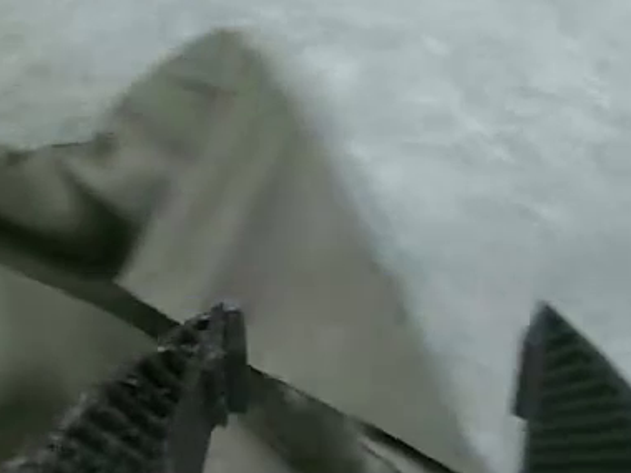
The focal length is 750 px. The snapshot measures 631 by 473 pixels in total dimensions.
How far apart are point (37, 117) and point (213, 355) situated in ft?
0.376

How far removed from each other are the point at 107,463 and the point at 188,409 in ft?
0.061

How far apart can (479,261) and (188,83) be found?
9.0 centimetres

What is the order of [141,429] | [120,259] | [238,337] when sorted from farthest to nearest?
[120,259] > [238,337] > [141,429]

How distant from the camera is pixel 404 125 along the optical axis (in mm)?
189

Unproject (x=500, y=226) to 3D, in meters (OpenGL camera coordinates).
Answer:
(0.047, 0.003, -0.193)

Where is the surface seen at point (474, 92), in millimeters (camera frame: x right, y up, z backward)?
(39, 36, -188)

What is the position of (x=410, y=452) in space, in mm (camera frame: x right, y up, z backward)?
(24, -55, -196)

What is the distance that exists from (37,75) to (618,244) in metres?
0.160

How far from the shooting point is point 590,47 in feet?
0.621

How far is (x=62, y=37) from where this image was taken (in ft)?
0.669

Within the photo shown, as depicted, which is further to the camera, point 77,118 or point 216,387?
point 77,118

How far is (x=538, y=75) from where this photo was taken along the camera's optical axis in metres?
0.189

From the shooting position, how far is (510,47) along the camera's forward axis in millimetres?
188

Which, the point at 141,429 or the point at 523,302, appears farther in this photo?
the point at 523,302

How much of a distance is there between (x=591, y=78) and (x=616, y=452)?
12.1 cm

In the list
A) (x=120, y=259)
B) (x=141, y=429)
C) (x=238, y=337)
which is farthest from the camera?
(x=120, y=259)

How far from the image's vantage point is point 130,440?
0.098m

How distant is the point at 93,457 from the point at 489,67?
13.7 cm

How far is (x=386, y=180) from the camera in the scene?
19.1cm

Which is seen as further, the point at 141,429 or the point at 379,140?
the point at 379,140

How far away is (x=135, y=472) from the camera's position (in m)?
0.093

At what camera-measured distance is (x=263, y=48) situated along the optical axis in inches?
7.97
